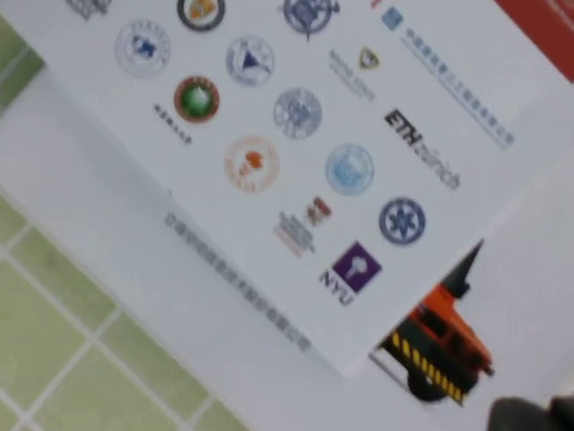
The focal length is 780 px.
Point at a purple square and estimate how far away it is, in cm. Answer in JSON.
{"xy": [355, 267], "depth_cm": 28.7}
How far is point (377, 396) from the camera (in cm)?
28.6
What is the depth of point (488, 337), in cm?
28.7
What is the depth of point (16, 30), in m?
0.29
